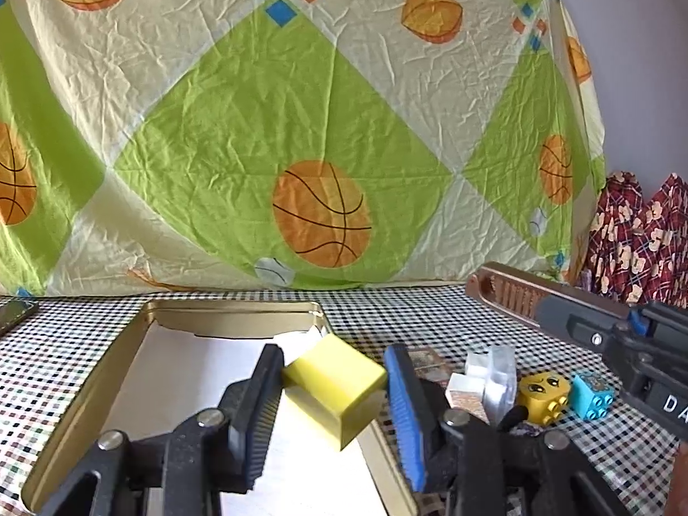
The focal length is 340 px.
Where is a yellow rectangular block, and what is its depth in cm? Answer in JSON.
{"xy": [338, 391], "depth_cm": 10.3}
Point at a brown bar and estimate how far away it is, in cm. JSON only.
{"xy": [507, 290], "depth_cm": 16.8}
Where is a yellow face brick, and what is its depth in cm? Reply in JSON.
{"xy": [541, 396], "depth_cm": 23.6}
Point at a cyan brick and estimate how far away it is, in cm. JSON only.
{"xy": [591, 396], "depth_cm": 23.2}
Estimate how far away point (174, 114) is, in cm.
39.1
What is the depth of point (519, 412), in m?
0.21
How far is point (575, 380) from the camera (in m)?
0.26
